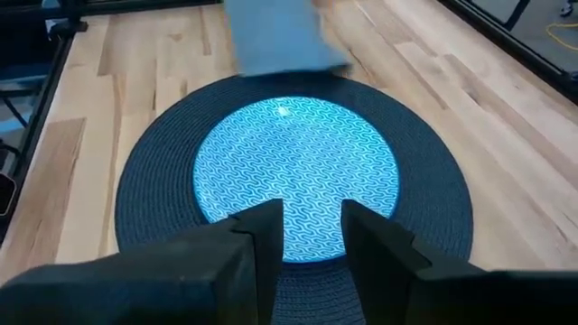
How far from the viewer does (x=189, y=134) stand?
362 mm

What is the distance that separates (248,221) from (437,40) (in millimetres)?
578

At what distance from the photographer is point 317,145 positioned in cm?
33.9

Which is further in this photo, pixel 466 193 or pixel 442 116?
pixel 442 116

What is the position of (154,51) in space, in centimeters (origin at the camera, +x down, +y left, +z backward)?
(-18.7, 22.0, -48.7)

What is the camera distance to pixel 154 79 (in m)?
0.438

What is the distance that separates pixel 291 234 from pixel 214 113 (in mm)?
203

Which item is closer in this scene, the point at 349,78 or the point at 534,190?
the point at 534,190

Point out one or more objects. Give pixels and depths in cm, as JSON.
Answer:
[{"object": "plate", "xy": [293, 168], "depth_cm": 31.7}]

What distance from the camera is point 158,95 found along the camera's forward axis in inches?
16.36

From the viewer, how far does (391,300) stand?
0.223 ft

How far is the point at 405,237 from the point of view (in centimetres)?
7.3

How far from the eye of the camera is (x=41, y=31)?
1.805 ft

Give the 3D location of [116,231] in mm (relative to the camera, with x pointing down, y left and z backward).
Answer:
(67, 164, -281)

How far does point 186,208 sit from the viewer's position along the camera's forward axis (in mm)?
295

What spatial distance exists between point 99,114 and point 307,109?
277 millimetres

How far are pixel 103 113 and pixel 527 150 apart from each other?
1.806 feet

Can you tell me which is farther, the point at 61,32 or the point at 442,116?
the point at 61,32
